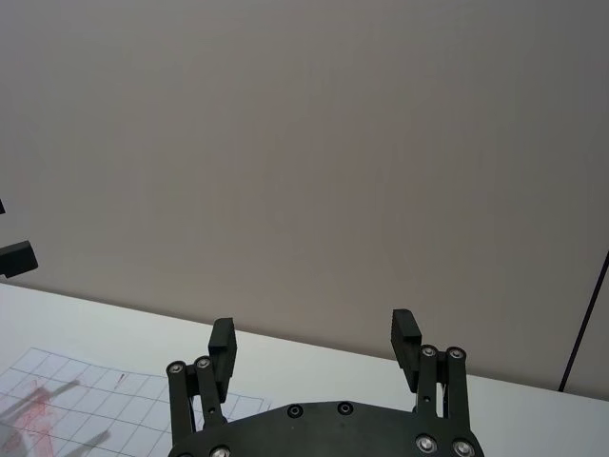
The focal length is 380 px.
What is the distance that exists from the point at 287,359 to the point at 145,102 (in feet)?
1.063

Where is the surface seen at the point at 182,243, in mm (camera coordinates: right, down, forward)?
(-148, 17, 445)

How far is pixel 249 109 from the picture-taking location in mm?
378

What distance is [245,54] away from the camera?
36.2 centimetres

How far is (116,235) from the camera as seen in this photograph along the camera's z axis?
1.506 feet

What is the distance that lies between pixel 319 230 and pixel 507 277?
0.204m

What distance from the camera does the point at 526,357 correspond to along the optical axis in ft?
1.374

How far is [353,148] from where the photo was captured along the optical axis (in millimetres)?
371

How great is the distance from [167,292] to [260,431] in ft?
1.360

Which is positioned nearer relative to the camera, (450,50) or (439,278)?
(450,50)

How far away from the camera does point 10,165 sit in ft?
1.471

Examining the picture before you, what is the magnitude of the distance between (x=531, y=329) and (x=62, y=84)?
580 mm

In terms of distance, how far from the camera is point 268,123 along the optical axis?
0.379m

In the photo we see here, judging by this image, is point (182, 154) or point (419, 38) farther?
point (182, 154)

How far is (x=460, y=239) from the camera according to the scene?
15.11 inches

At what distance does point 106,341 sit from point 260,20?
0.385 m

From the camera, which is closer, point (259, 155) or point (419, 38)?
point (419, 38)

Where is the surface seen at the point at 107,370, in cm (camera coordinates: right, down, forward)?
(-21.3, 15.2, 39.5)

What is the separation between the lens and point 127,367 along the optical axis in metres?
0.401

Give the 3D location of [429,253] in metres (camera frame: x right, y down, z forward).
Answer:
(0.130, 0.026, 0.395)

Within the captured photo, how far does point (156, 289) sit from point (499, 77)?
1.451 ft
